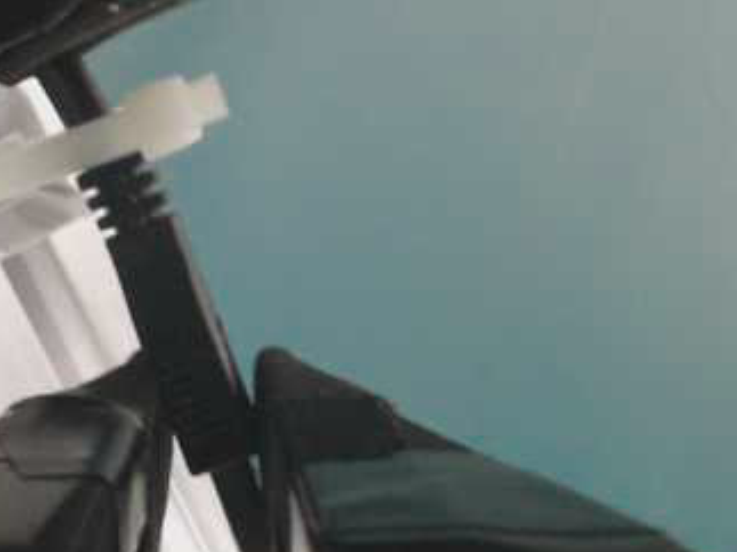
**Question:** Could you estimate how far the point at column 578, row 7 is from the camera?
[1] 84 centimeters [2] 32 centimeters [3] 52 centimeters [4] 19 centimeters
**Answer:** 2

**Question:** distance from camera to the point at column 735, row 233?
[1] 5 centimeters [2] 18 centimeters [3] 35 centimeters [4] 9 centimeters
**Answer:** 3

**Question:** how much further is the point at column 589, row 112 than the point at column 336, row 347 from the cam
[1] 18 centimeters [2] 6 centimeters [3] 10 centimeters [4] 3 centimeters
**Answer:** 2

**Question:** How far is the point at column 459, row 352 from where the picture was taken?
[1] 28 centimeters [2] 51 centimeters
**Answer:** 1

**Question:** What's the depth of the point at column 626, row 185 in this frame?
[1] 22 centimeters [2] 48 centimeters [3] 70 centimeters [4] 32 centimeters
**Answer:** 4

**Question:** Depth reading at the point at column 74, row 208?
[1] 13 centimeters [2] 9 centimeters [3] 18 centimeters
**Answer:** 3

